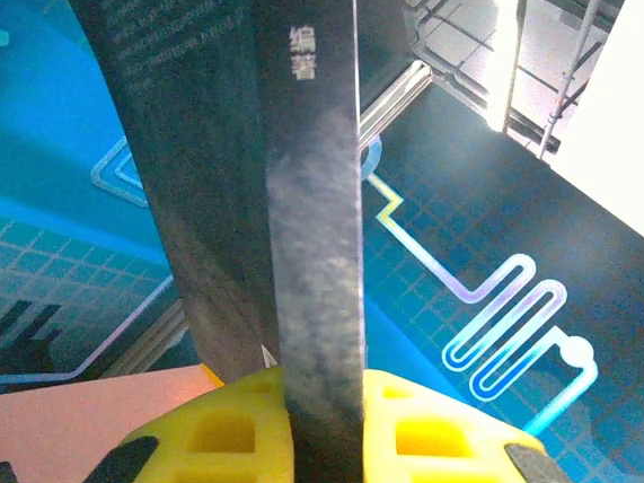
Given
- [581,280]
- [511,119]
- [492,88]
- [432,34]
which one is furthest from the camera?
[432,34]

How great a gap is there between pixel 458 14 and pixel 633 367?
380.0cm

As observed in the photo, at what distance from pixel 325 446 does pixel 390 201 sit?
26.60 inches

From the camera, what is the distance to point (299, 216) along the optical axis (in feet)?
0.20

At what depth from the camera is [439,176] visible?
71.1 cm

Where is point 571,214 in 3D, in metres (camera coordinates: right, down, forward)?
(0.364, -0.039, 0.634)

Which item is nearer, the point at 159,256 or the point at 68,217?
the point at 68,217

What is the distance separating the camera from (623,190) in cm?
236.1

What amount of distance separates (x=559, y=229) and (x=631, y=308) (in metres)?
0.14

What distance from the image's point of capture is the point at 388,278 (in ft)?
2.30

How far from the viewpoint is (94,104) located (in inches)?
17.09

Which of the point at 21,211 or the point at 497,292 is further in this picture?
the point at 497,292

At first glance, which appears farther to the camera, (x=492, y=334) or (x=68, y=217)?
(x=492, y=334)

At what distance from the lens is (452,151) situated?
0.71 m

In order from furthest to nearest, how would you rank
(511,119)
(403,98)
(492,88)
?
(511,119) → (492,88) → (403,98)

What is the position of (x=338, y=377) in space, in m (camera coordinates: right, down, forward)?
(0.003, 0.021, 0.067)

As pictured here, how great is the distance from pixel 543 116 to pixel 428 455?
3.61m

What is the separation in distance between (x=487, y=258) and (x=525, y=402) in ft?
0.67

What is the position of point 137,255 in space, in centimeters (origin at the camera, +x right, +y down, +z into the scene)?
(-26.7, 2.0, 63.5)

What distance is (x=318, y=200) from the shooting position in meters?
0.06

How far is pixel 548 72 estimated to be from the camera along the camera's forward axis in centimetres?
301.4

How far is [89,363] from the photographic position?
74.0cm

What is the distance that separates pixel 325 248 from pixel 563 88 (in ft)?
10.08
